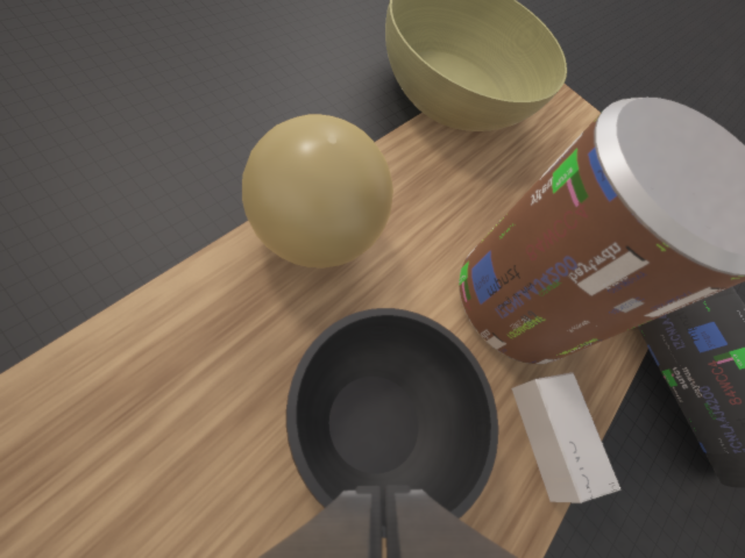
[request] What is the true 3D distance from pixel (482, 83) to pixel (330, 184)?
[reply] Around 216 mm.
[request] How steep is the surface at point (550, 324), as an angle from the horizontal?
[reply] Around 90°.
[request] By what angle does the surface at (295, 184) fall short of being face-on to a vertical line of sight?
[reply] Around 38°.
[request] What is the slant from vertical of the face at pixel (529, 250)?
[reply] Around 0°.
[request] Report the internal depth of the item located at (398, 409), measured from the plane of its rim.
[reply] Around 33 mm.
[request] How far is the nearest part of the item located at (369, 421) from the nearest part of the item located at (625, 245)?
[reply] Around 30 mm.
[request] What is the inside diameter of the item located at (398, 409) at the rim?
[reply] Around 74 mm.
